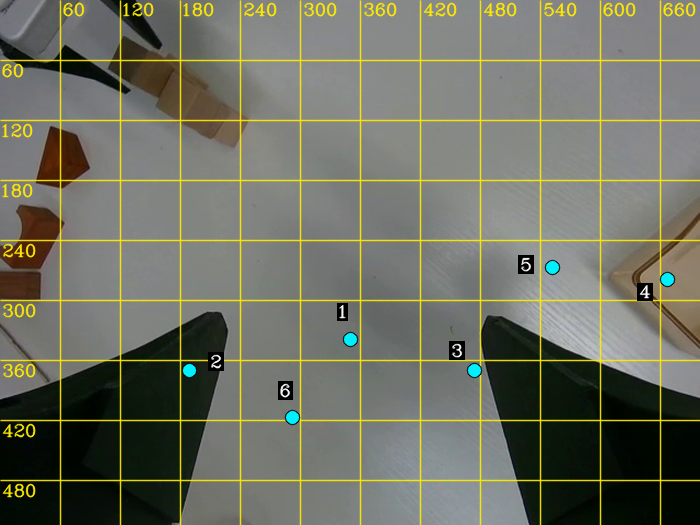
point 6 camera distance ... 0.375 m
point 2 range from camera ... 0.121 m
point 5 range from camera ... 0.322 m
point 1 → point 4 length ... 0.238 m
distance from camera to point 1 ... 0.363 m
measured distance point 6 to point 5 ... 0.248 m
